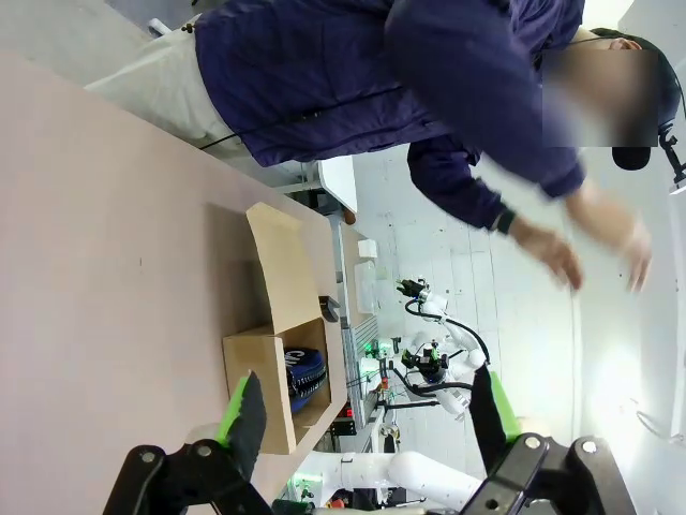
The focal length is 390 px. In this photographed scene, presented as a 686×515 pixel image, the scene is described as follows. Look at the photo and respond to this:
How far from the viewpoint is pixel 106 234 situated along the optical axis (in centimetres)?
34.6

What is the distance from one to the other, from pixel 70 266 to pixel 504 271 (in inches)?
138.13

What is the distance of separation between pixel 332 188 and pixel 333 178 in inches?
2.44

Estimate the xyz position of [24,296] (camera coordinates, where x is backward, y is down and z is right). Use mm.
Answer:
(-239, 27, -259)

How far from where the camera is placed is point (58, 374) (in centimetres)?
26.3

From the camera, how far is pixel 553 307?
3.247 meters

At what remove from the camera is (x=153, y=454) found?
0.084 meters

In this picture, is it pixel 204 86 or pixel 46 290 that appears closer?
pixel 46 290

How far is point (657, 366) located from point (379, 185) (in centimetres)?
278.9

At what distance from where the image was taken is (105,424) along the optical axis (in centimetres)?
30.4

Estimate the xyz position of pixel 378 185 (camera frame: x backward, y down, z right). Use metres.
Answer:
(-3.581, -0.732, 0.338)

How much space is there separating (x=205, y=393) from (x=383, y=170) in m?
3.308

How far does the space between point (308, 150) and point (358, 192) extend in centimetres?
297.5

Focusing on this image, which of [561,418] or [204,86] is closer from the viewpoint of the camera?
[204,86]

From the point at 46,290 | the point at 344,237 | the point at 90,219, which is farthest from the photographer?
the point at 344,237

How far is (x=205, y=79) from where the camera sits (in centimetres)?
54.6

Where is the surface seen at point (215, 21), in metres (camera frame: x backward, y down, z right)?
(-0.500, -0.374, -0.197)

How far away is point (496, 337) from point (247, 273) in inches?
126.63

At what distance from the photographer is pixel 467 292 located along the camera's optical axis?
3.425 m

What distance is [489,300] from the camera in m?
3.381

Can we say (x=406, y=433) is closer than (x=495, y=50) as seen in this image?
No

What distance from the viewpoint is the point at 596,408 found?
2763mm

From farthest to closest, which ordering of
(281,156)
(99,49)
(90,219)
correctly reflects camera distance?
(99,49) → (281,156) → (90,219)
